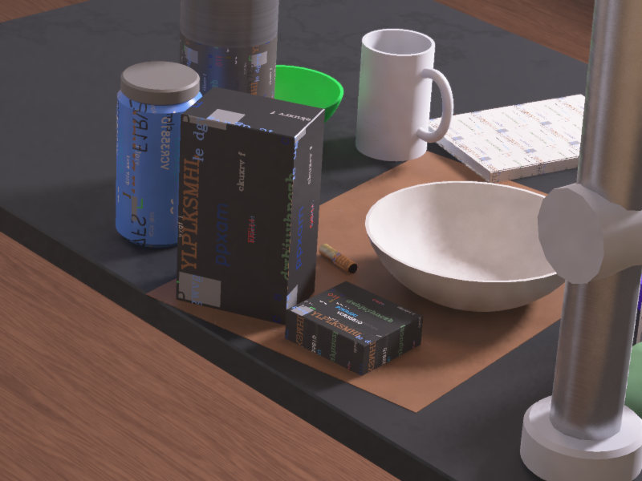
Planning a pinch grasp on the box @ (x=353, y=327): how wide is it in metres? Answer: 0.09m
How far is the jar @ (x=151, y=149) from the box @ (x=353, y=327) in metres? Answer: 0.26m
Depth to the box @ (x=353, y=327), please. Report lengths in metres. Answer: 1.74m
